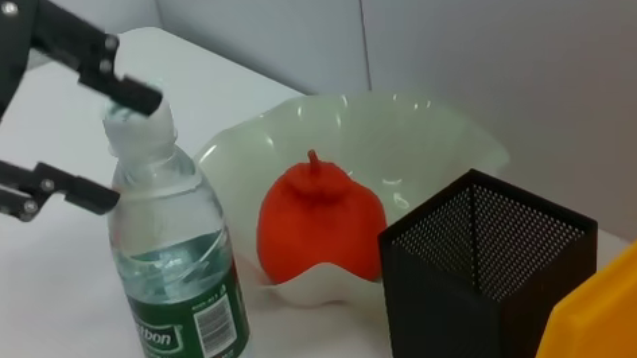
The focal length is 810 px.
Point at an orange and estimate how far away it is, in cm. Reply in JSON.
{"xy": [310, 220], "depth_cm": 50.5}
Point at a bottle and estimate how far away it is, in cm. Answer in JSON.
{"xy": [179, 296], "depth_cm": 41.2}
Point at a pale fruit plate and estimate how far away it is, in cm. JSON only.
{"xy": [439, 128], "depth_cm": 58.0}
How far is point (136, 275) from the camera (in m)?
0.41
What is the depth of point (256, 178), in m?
0.60
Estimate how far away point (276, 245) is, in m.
0.51
